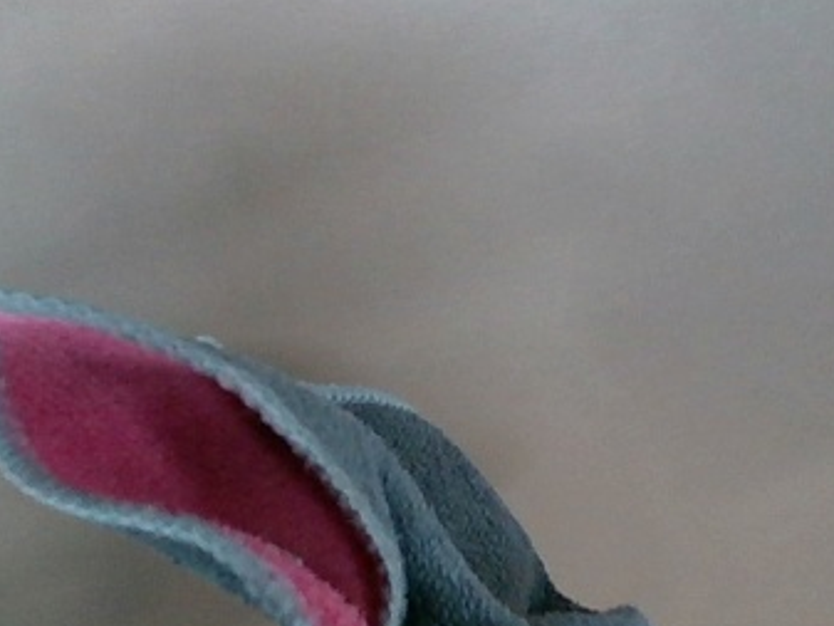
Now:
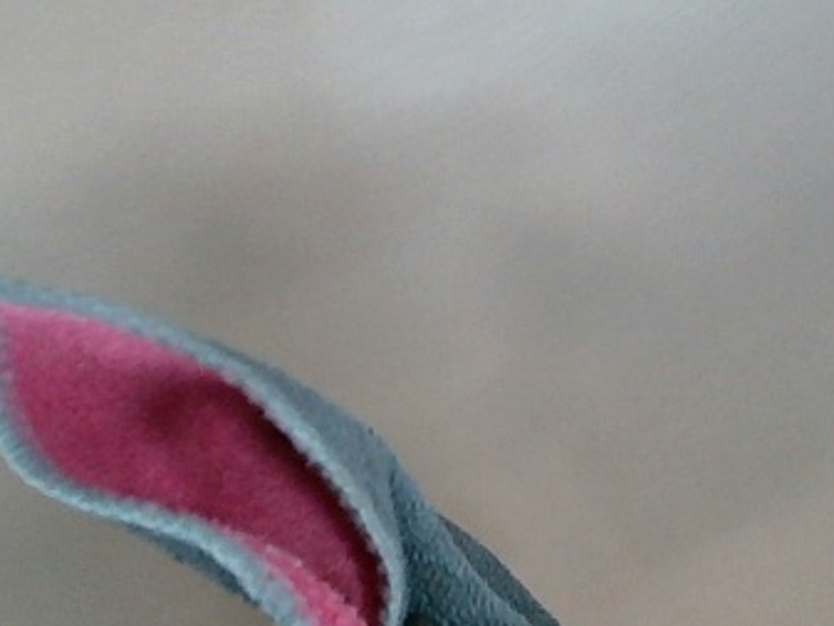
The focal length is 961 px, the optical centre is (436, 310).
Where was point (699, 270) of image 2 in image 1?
[540, 320]
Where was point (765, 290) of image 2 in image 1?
[608, 338]
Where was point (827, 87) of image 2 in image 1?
[663, 142]
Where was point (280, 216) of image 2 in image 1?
[128, 275]
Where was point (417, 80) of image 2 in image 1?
[250, 144]
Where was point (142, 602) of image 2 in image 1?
[27, 625]
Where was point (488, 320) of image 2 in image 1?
[336, 369]
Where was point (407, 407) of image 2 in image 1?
hidden
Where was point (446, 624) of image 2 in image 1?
moved
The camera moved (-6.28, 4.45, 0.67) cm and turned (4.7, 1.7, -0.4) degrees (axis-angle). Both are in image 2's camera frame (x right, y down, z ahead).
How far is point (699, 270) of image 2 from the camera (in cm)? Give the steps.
In image 1: (540, 320)
Lens distortion: small
Without the rotation = (540, 320) rotated by (-4.7, -1.7, 0.4) degrees = (511, 400)
Parallax in x = 511 − 699 = -188 px
Pixels from centre = 511 − 436 = 75 px
Depth = (focal length × move right − pixels from centre × move ahead) ÷ parallax = (961 × (-6.28) − 75 × 0.67) ÷ (-188) = (-6035.08 − 50.25) ÷ (-188) = -6085.33 ÷ (-188) = 32.4 cm
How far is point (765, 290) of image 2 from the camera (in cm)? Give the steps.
In image 1: (608, 338)
Lens distortion: small
Without the rotation = (608, 338) rotated by (-4.7, -1.7, 0.4) degrees = (579, 418)
Parallax in x = 579 − 765 = -186 px
Pixels from centre = 579 − 436 = 143 px
Depth = (focal length × move right − pixels from centre × move ahead) ÷ parallax = (961 × (-6.28) − 143 × 0.67) ÷ (-186) = (-6035.08 − 95.81) ÷ (-186) = -6130.89 ÷ (-186) = 33.0 cm
